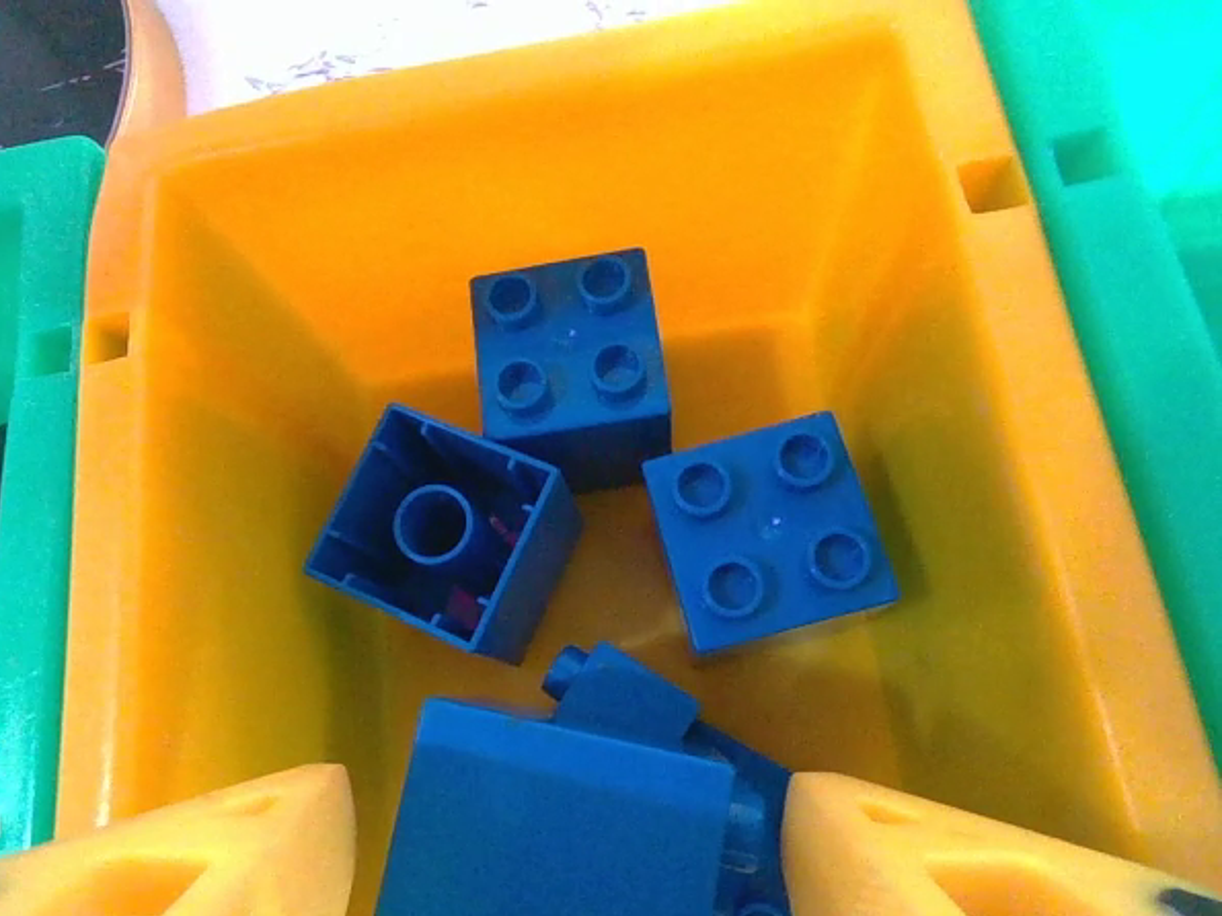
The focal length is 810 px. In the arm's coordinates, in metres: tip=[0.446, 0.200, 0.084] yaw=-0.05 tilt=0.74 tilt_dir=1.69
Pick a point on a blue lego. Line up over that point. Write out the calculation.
Blue lego: at (452, 528)
Spot straight below the gripper: (570, 811)
Offset right in the image: about -0.025 m
Offset up in the image: about 0.043 m
Image right, in the arm's axes = (cos(yaw), sin(yaw)) = (cos(-0.05), sin(-0.05)) = (0.999, -0.050)
Image up, in the arm's axes = (-sin(yaw), cos(yaw)) = (0.050, 0.999)
Move = offset right * image right + offset up * image up = -0.025 * (0.999, -0.050) + 0.043 * (0.050, 0.999) = (-0.023, 0.044) m
Goal = tip + move = (0.446, 0.200) + (-0.023, 0.044) = (0.423, 0.244) m
Length of the move = sqrt((-0.023)^2 + 0.044^2) = 0.050 m
Lined up already (within 0.02 m)? 0.050 >= 0.02, so no
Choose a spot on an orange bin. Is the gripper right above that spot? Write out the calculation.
Orange bin: at (808, 165)
Spot straight below the gripper: (570, 811)
Offset right in the image: about 0.035 m
Offset up in the image: about 0.089 m
Image right, in the arm's axes = (cos(yaw), sin(yaw)) = (cos(-0.05), sin(-0.05)) = (0.999, -0.050)
Image up, in the arm's axes = (-sin(yaw), cos(yaw)) = (0.050, 0.999)
Move = offset right * image right + offset up * image up = 0.035 * (0.999, -0.050) + 0.089 * (0.050, 0.999) = (0.039, 0.087) m
Goal = tip + move = (0.446, 0.200) + (0.039, 0.087) = (0.485, 0.287) m
Length of the move = sqrt(0.039^2 + 0.087^2) = 0.095 m
Lined up (within 0.02 m)? 0.095 >= 0.02, so no
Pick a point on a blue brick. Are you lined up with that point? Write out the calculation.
Blue brick: at (567, 337)
Spot straight below the gripper: (570, 811)
Offset right in the image: about -0.004 m
Offset up in the image: about 0.073 m
Image right, in the arm's axes = (cos(yaw), sin(yaw)) = (cos(-0.05), sin(-0.05)) = (0.999, -0.050)
Image up, in the arm's axes = (-sin(yaw), cos(yaw)) = (0.050, 0.999)
Move = offset right * image right + offset up * image up = -0.004 * (0.999, -0.050) + 0.073 * (0.050, 0.999) = (0.000, 0.073) m
Goal = tip + move = (0.446, 0.200) + (0.000, 0.073) = (0.446, 0.273) m
Length of the move = sqrt(0.000^2 + 0.073^2) = 0.073 m
Lined up (within 0.02 m)? 0.073 >= 0.02, so no
